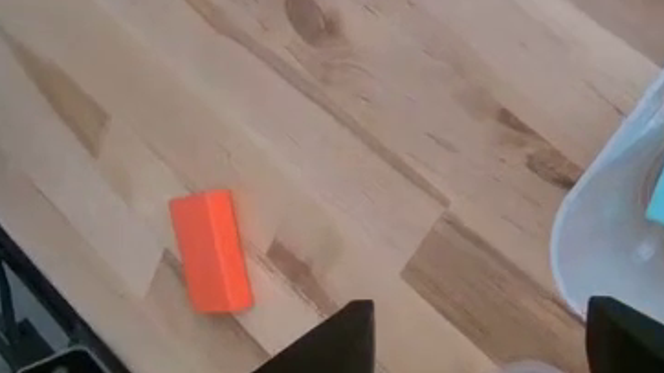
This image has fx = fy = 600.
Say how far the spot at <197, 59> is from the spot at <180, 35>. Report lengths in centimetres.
about 1.6 centimetres

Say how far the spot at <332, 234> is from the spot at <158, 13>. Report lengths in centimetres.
about 14.8 centimetres

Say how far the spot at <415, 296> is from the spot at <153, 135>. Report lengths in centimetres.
about 17.3 centimetres

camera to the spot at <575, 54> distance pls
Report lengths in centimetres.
about 20.9 centimetres

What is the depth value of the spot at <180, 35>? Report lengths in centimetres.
about 32.2 centimetres

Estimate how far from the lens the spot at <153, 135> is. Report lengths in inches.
about 13.5 inches

